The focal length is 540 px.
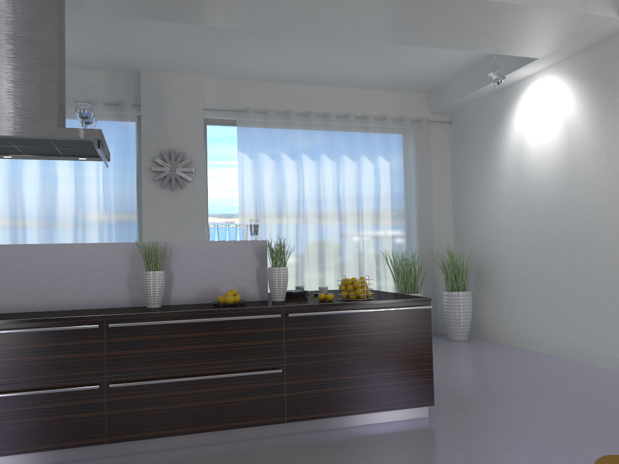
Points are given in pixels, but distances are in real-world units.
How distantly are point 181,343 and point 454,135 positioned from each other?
18.8ft

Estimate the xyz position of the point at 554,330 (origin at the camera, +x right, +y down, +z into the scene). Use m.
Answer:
(2.71, 1.08, 5.92)

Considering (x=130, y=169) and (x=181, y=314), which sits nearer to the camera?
(x=181, y=314)

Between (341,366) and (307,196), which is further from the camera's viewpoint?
(307,196)

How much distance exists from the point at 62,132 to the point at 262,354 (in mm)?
2044

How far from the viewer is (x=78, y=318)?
316 centimetres

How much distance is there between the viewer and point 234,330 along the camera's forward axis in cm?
342

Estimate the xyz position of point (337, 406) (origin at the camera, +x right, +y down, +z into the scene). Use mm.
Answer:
(184, 1170, 3595)

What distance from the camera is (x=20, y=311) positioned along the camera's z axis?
11.5 feet

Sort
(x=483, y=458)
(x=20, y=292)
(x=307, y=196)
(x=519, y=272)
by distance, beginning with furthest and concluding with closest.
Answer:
1. (x=307, y=196)
2. (x=519, y=272)
3. (x=20, y=292)
4. (x=483, y=458)

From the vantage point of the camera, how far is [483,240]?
7146 mm

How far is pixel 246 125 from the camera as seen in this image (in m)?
6.99

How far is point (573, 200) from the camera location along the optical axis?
5.63 meters

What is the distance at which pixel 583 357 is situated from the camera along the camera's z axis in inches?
218

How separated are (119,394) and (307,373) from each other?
1.17 meters

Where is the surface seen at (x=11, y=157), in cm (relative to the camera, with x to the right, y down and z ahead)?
(-241, -60, 433)

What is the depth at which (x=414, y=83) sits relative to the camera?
7344 millimetres

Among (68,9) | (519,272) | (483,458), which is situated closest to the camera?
(483,458)

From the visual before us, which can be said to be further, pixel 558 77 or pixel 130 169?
pixel 130 169

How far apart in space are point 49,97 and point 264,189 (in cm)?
360

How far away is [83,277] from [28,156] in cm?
137

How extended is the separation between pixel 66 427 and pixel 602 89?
5.42 m

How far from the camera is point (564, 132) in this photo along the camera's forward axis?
5.74 metres
